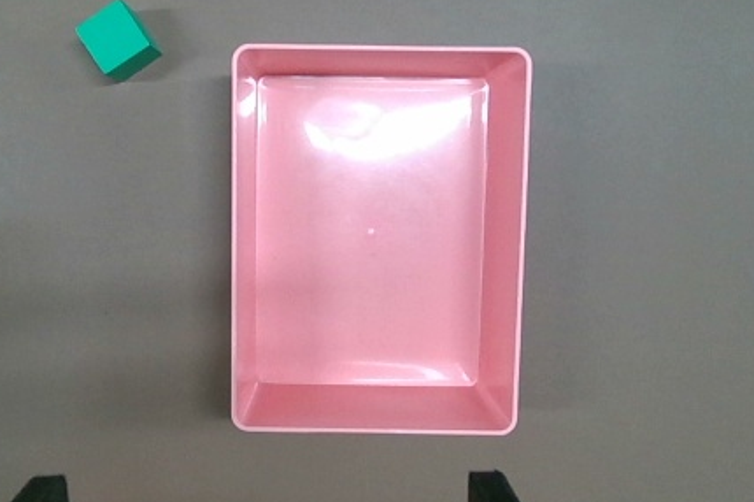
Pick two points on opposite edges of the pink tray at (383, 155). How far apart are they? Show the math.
Physical size ≈ 32.5 cm
Opposite edges: (377, 430), (382, 47)
Size in the image = √((382 - 377)² + (430 - 47)²) = 383 px
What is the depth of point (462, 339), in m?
0.660
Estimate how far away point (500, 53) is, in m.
0.560
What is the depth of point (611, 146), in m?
0.639
